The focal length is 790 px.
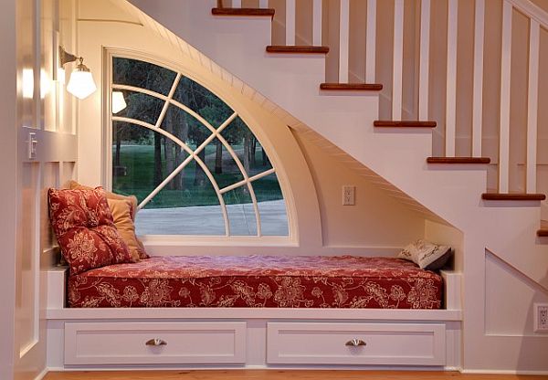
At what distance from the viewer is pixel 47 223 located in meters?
3.78

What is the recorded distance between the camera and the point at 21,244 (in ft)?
10.8

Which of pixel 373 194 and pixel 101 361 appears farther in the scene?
pixel 373 194

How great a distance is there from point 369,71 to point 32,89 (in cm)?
151

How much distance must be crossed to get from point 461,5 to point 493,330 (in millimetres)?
1846

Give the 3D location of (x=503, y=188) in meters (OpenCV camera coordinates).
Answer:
(1.08, -0.01, 3.74)

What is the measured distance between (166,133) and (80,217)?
38.0 inches

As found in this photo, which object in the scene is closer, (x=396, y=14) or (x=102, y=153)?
(x=396, y=14)

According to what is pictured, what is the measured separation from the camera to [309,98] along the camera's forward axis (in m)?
3.63

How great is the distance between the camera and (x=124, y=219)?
14.2 feet

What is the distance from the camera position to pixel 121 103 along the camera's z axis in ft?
15.2

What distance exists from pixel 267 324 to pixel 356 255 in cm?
97

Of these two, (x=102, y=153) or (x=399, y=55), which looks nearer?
(x=399, y=55)

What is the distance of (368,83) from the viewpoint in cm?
363

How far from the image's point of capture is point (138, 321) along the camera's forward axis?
3.76m

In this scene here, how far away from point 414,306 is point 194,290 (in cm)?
106

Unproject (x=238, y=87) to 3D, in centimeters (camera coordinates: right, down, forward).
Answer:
(-18, -53, 407)

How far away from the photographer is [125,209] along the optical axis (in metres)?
4.36

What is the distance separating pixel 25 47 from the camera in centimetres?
329

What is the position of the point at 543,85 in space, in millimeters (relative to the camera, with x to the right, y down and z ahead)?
(1537, -595, 4512)

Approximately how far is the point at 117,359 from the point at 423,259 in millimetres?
1564
